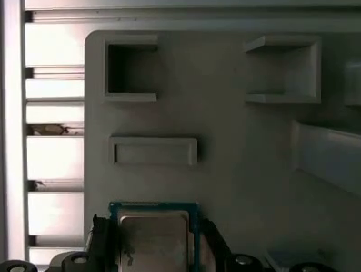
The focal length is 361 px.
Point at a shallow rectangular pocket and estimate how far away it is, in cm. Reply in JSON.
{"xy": [154, 151], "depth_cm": 23.6}
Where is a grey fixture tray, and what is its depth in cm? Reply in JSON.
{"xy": [247, 164], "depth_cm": 24.3}
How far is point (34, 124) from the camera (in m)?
0.26
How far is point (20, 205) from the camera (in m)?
0.26
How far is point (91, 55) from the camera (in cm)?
24.6
